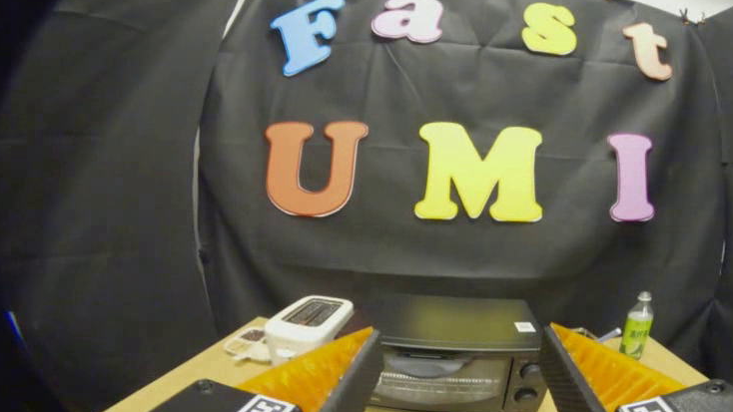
From where the picture was taken, the green bottle located at (637, 325) is about 43 cm away.
distance from the white toaster located at (306, 322) to the black toaster oven located at (455, 353) is roughly 28 cm
The image puts the black toaster oven located at (455, 353) at a depth of 39 cm.
The distance of the green bottle located at (637, 325) from the small dish located at (249, 341) is about 86 cm.
The surface at (600, 293) and the surface at (544, 289) sit about 18 cm from each other.
